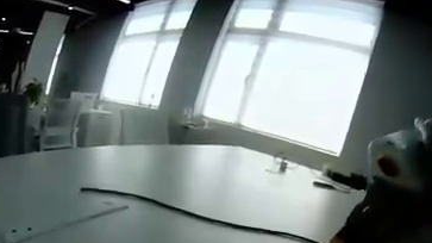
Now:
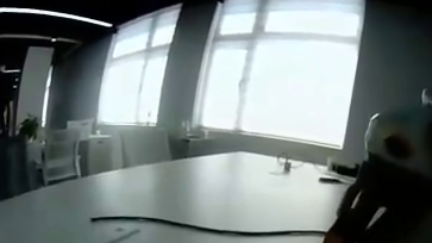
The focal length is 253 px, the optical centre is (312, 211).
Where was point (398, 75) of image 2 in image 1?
[404, 91]
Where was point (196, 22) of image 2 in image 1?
[213, 11]
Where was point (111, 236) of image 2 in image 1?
[99, 208]
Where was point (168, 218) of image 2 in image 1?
[159, 199]
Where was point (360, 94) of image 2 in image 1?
[364, 105]
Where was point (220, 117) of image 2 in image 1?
[223, 109]
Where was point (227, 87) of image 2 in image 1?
[234, 80]
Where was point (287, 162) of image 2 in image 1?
[283, 162]
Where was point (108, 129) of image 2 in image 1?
[110, 105]
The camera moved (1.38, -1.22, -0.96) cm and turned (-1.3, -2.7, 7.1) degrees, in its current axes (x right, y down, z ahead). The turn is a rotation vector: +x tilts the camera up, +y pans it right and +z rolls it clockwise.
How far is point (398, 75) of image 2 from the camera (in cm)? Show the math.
Match in image 1: (404, 91)
Lens distortion: too large to triangulate
Depth ~ 195.6 cm
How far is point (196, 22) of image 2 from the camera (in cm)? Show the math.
Match in image 1: (213, 11)
Lens distortion: too large to triangulate
Depth ~ 229.3 cm
